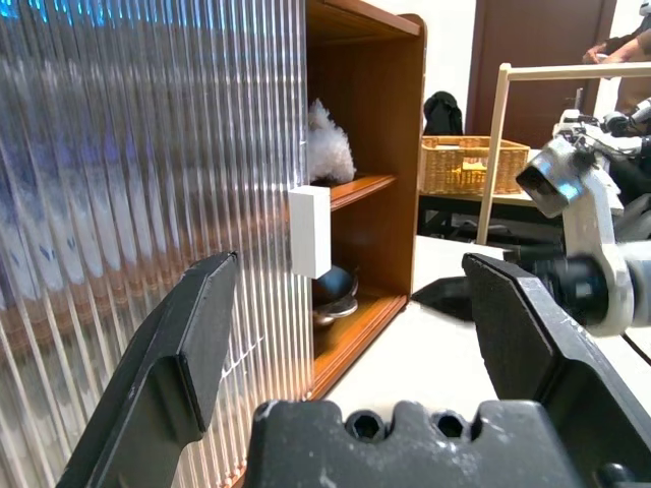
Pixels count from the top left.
**Question:** What distance is the point at [351, 190] from the camera at (inches)? Leave out the unit.
**Answer:** 15.7

**Question:** Relative to the camera, is the point at [84, 160] nearer than the point at [14, 119]?
**Answer:** no

**Question:** How distant is the point at [351, 190] from the point at [583, 195] (inches)? Leave out the unit.
**Answer:** 7.8

